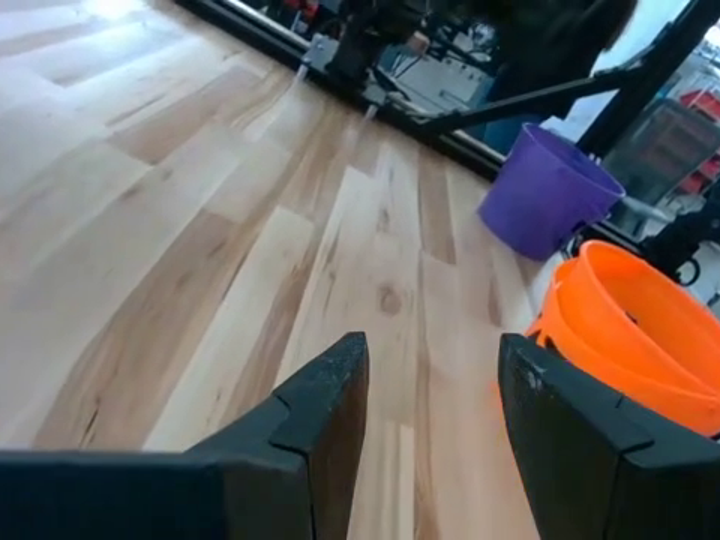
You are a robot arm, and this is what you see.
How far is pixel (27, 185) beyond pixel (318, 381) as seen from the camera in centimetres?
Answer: 21.3
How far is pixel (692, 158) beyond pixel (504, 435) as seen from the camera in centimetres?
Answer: 176.1
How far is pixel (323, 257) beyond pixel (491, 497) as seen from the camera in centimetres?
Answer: 10.3
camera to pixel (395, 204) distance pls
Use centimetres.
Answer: 51.2
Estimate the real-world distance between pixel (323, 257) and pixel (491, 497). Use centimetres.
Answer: 20.4
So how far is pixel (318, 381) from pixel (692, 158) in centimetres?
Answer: 256.3
